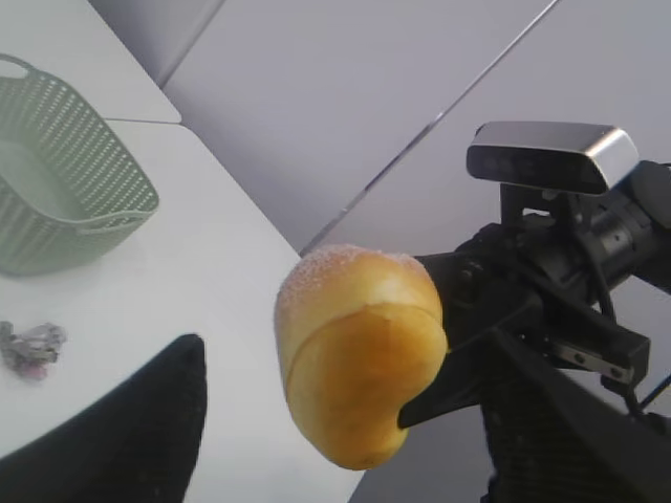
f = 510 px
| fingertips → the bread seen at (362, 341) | 23 mm |
